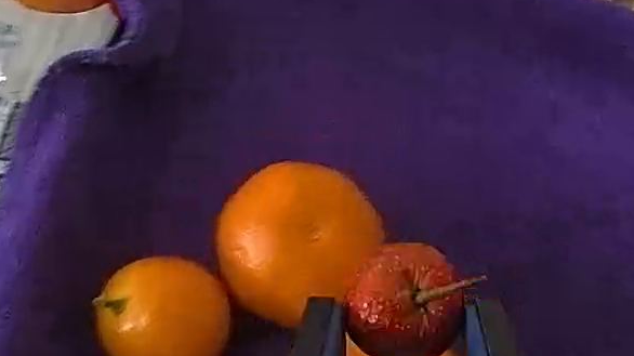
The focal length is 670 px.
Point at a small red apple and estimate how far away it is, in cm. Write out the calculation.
Position in the image: (405, 302)
Endpoints: (356, 281), (460, 329)
Apparent size = sqrt((460 - 356)**2 + (329 - 281)**2) = 115 px
True size ~ 2.0 cm
Depth = focal length * true size / apparent size = 670 * 2.0 / 115 = 11.7 cm
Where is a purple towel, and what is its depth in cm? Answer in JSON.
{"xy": [522, 113], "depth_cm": 24.9}
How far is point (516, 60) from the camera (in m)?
0.256
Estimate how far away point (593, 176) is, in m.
0.241
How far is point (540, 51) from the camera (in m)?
0.257
